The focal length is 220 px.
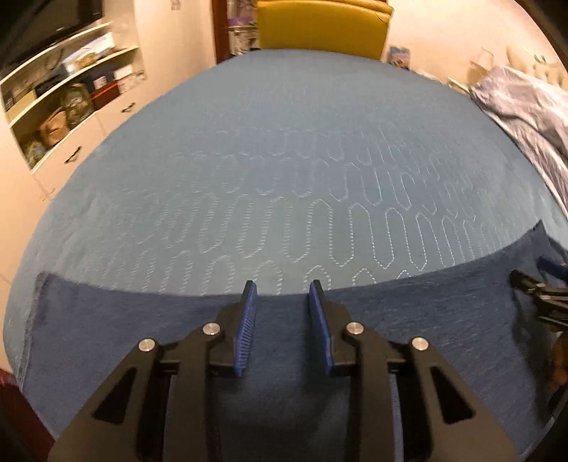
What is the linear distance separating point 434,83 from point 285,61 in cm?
83.5

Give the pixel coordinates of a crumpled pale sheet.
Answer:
[525, 113]

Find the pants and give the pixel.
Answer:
(106, 320)

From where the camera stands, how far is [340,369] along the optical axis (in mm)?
64

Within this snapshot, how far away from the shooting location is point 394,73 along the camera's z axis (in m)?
0.710

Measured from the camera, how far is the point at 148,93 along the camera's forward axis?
1007 millimetres

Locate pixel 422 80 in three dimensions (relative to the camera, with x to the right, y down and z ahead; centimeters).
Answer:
(72.3, -78.9, 73.4)

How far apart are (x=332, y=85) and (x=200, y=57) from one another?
1553 millimetres

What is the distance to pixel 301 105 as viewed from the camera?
0.399 m

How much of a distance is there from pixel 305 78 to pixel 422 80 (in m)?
0.743

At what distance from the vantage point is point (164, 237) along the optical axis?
195mm

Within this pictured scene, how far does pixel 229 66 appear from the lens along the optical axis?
2.230 feet

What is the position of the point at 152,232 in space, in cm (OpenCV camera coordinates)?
(-13.5, 0.0, 19.7)

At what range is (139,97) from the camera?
37.35 inches

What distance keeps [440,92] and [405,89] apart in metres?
0.338

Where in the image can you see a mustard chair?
(323, 28)

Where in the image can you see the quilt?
(284, 141)

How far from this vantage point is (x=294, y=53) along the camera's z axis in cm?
82.6
